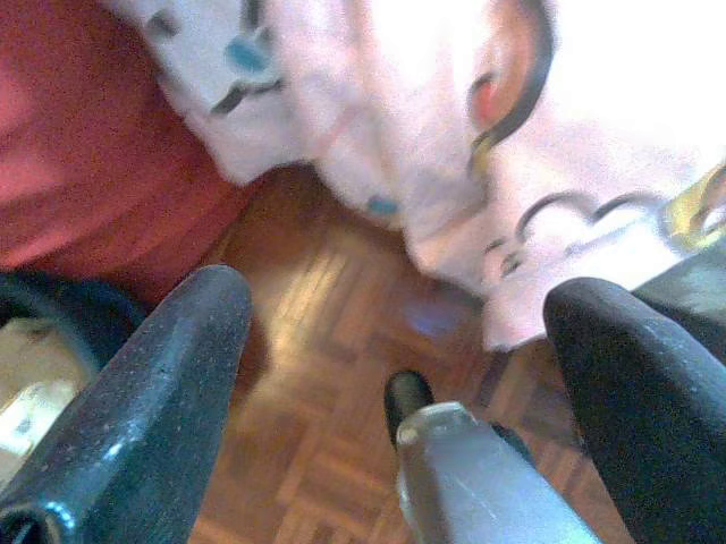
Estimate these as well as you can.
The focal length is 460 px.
i need the depth for point (x=564, y=469) Answer: 65.3cm.
how far is it point (x=213, y=330) to point (x=480, y=513) Answer: 16.2cm.
Point (x=379, y=333) — depth? Answer: 67.5cm.
Compared with point (x=213, y=330), is point (x=484, y=528) farther from the camera? Answer: Yes.
depth from camera for point (x=631, y=392) Answer: 7.3cm.
Could you estimate how much farther point (x=480, y=513) is from the camera than point (x=169, y=418)? Answer: 12.6cm.
